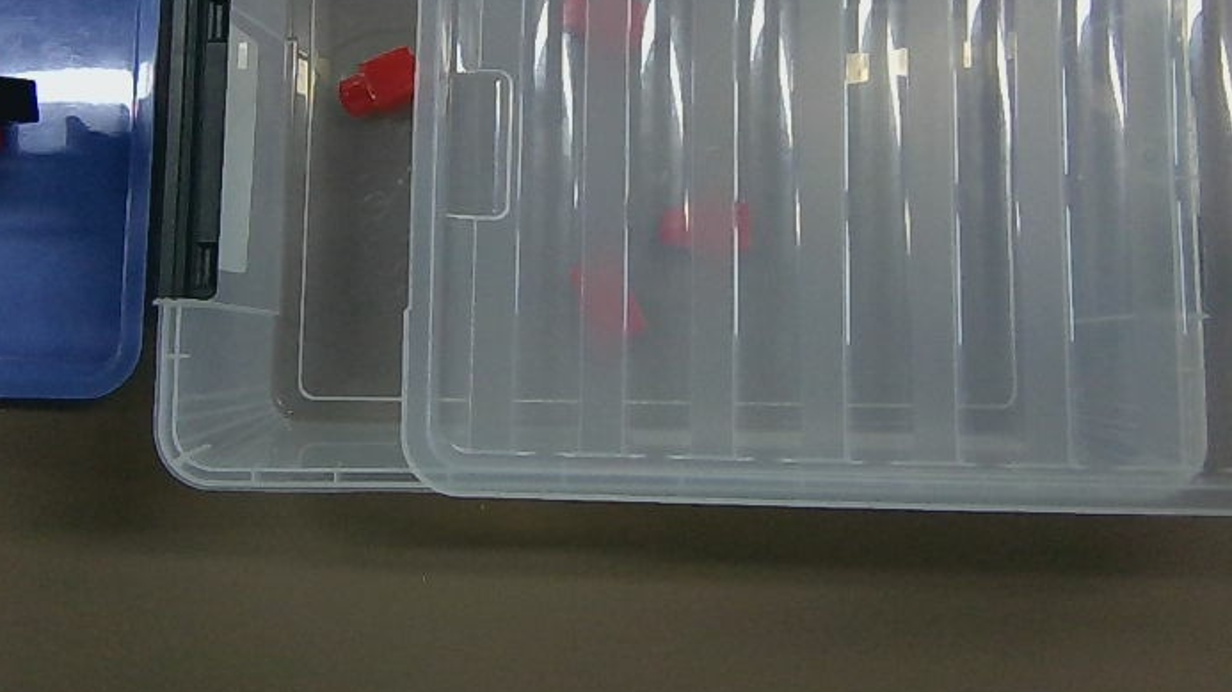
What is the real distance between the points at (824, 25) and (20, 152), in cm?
55.3
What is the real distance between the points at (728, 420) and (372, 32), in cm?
38.4
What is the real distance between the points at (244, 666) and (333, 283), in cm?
26.2
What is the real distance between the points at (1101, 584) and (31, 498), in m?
0.726
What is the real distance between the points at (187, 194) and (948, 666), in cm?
58.4
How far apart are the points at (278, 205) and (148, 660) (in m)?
0.317
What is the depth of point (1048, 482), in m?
0.655
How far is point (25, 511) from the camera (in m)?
0.826
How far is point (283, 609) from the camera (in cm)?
82.4
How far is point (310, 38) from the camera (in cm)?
87.2
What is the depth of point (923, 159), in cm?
68.2
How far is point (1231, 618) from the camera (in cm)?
81.8
